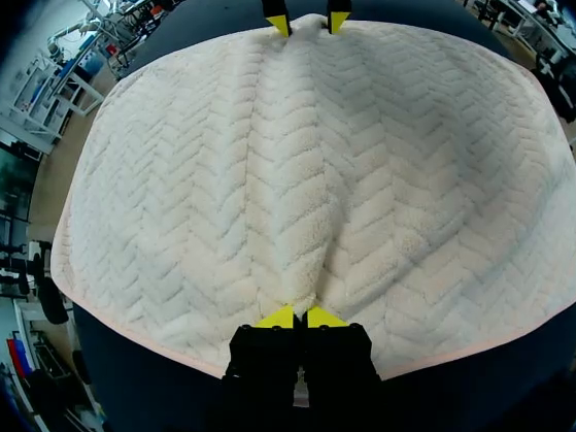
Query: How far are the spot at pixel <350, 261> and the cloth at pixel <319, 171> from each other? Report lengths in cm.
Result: roughly 5.3 cm
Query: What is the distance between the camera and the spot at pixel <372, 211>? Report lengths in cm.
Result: About 12.1 cm.
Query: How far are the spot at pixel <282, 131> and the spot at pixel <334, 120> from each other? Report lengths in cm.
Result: ~3.6 cm
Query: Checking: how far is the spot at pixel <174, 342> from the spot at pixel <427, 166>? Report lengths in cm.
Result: The distance is about 20.7 cm.
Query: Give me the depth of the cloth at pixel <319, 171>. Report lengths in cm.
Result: Somewhere near 11.8 cm.
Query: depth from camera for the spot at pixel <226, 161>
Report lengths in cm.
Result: I'd say 14.0 cm.
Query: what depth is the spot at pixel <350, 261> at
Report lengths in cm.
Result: Roughly 11.8 cm from the viewpoint.
